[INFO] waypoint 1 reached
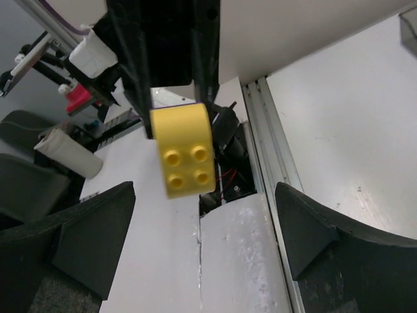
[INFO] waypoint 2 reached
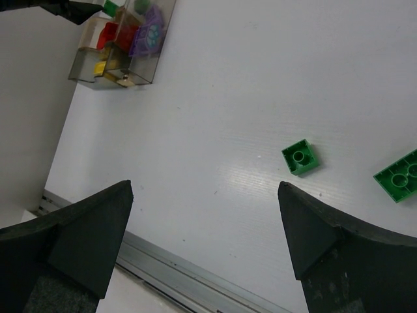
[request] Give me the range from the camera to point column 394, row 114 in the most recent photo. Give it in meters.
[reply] Looks like 0.27 m.
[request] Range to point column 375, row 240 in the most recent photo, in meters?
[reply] About 0.07 m from the camera.
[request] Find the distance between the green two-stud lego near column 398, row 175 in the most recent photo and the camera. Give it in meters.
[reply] 0.24 m or so.
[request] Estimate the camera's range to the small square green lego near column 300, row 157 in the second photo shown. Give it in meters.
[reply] Around 0.30 m.
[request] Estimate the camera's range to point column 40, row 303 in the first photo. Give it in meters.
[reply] It's roughly 0.07 m from the lens.
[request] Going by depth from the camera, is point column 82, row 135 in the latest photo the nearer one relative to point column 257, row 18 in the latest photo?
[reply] No.
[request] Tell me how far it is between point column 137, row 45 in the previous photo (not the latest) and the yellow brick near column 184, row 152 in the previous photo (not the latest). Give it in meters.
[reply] ~0.08 m
